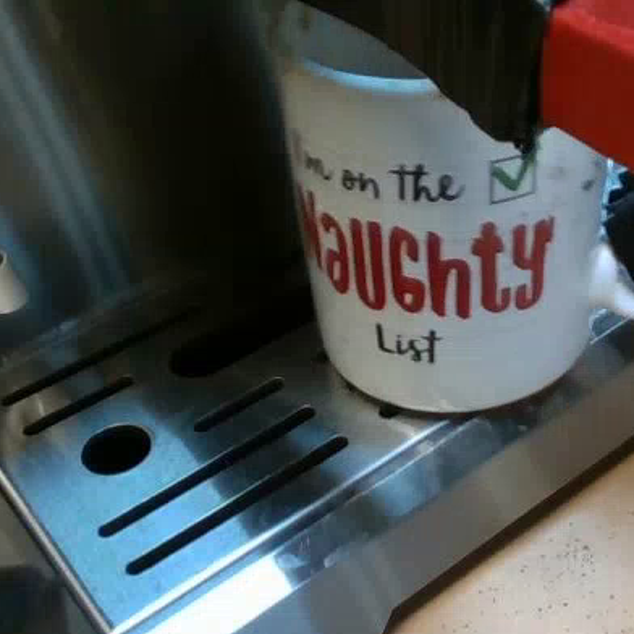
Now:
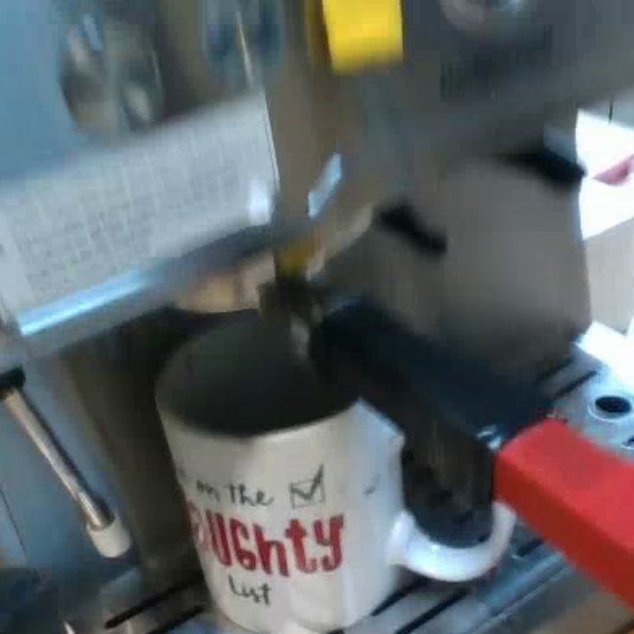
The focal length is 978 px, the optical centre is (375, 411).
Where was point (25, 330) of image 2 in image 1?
out of view
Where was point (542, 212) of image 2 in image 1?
out of view
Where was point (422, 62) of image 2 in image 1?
out of view
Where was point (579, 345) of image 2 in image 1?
hidden
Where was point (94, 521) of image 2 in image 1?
out of view
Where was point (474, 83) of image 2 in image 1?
out of view
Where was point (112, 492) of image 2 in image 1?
out of view
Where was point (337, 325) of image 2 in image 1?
out of view
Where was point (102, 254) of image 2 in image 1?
out of view
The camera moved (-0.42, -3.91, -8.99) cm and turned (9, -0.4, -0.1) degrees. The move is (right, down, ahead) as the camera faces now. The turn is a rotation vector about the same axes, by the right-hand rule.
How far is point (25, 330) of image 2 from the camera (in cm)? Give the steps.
In image 1: out of view, so can't triangulate
Estimated depth ~ 20.8 cm
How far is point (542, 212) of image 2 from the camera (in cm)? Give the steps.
In image 1: out of view, so can't triangulate
Estimated depth ~ 44.6 cm
